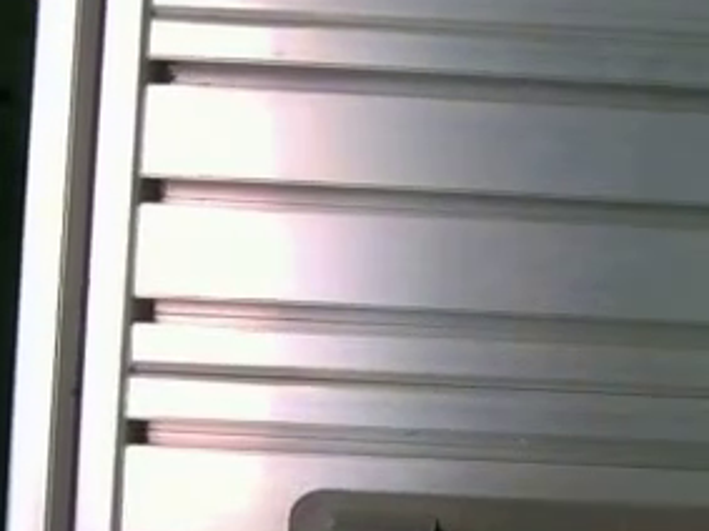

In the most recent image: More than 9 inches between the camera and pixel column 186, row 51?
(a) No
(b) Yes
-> b
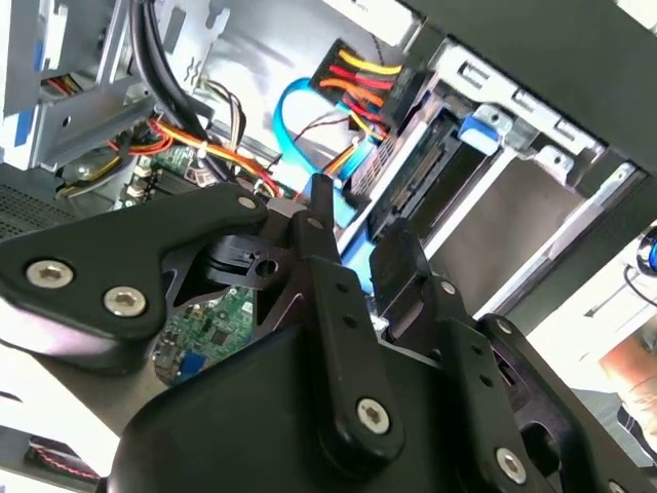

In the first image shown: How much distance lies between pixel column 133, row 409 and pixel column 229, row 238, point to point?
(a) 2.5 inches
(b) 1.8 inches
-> a
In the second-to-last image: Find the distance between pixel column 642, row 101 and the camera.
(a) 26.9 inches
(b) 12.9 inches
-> b
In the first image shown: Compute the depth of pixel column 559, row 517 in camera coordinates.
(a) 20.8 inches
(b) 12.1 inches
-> b
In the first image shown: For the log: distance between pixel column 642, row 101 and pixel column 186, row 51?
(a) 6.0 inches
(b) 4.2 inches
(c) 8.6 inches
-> a
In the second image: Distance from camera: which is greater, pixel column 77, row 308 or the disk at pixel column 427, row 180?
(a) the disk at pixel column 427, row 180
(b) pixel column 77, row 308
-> a
